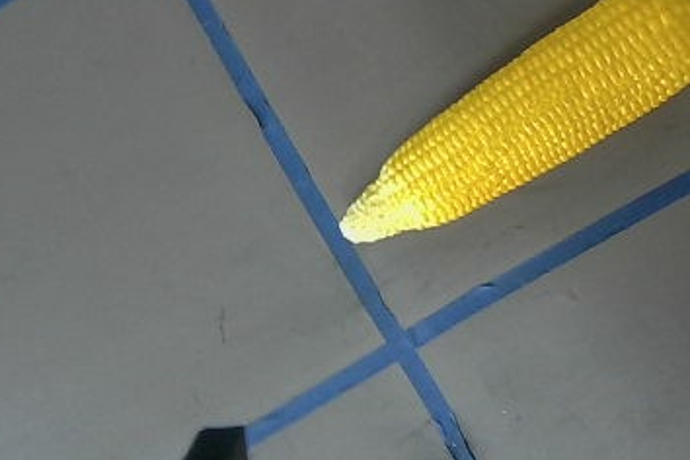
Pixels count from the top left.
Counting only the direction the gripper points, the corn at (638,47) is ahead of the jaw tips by 8.4 inches.
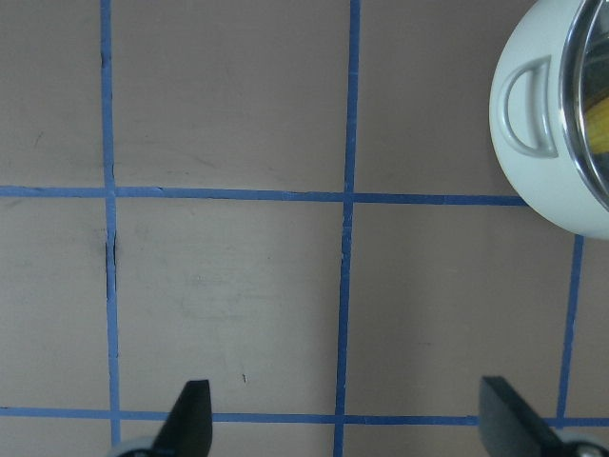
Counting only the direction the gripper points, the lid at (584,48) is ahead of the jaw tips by 6.3 inches.
